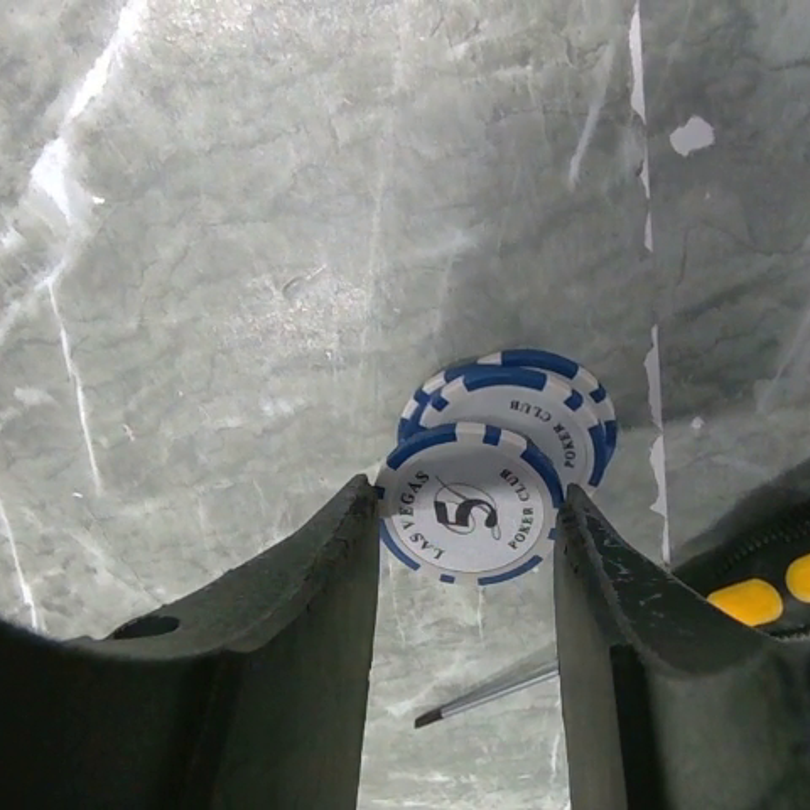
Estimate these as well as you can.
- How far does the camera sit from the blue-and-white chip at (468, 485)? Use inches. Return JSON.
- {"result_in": 5.7}
